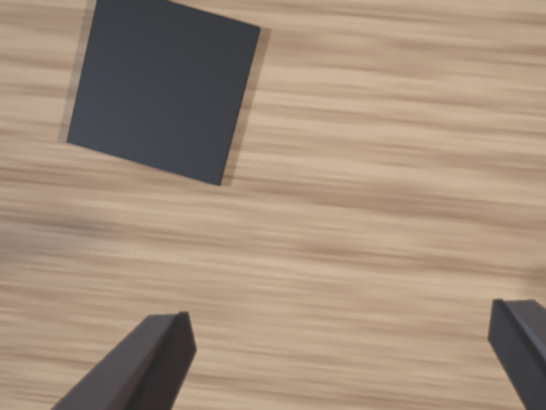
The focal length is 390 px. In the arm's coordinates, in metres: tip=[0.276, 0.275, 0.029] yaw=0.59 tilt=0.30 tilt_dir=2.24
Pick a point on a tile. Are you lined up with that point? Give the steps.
Tile: at (163, 85)
Where the gripper would land: (341, 254)
Error right in the picture ≈ -0.069 m
Error up in the picture ≈ 0.073 m
Picture right, in the arm's axes = (cos(yaw), sin(yaw)) = (cos(0.59), sin(0.59)) = (0.831, 0.556)
Picture up, in the arm's axes = (-sin(yaw), cos(yaw)) = (-0.556, 0.831)
Move = error right × picture right + error up × picture up = -0.069 × (0.831, 0.556) + 0.073 × (-0.556, 0.831) = (-0.098, 0.022) m
New position = tip + move = (0.276, 0.275) + (-0.098, 0.022) = (0.178, 0.297) m
Length of the move = √((-0.098)² + 0.022²) = 0.100 m
Lined up (within 0.02 m)? 0.100 ≥ 0.02, so no
